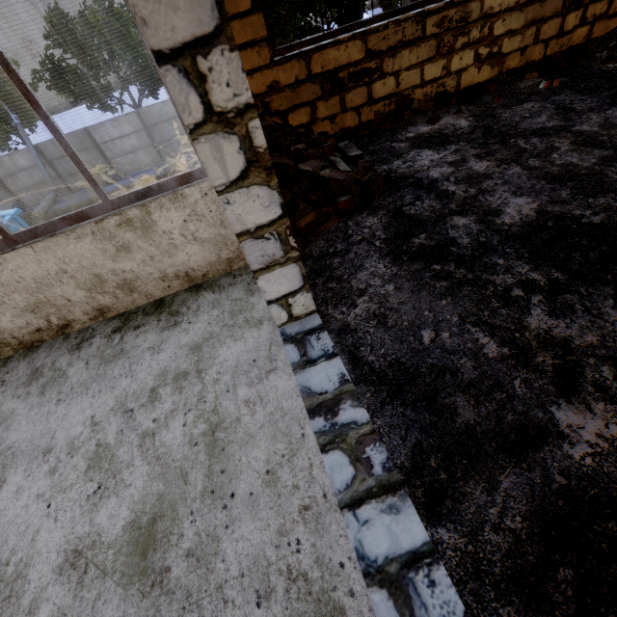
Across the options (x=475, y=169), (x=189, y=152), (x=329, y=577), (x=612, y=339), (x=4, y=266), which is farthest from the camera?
(x=189, y=152)

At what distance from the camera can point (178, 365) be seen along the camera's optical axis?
7.14 ft

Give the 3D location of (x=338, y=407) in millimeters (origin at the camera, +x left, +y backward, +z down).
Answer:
(-166, -1689, 541)

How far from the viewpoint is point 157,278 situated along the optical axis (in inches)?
105

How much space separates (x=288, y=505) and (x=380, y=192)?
9.33 feet

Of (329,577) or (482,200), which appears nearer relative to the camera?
(329,577)

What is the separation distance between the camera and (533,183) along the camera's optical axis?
8.84 ft

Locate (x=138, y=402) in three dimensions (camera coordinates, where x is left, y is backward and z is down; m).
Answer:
(1.12, -2.03, 0.62)

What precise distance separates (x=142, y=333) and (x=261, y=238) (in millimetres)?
1482

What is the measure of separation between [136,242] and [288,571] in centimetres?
233

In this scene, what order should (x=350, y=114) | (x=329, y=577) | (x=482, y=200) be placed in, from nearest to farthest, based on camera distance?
(x=329, y=577)
(x=482, y=200)
(x=350, y=114)

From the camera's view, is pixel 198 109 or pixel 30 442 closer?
pixel 198 109

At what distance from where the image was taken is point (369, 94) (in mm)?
4434

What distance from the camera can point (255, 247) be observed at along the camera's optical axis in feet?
5.66

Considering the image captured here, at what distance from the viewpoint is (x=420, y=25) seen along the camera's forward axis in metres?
4.09

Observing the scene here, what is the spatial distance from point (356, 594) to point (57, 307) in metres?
2.86

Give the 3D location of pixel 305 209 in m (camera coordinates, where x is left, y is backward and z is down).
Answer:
(0.03, -2.98, -0.95)

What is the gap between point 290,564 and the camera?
4.20 ft

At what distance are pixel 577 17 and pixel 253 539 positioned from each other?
761cm

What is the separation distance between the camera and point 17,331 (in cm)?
258

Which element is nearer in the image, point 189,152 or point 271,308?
point 271,308

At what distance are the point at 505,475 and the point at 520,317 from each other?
0.92 m

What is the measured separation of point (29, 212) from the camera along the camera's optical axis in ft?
53.9
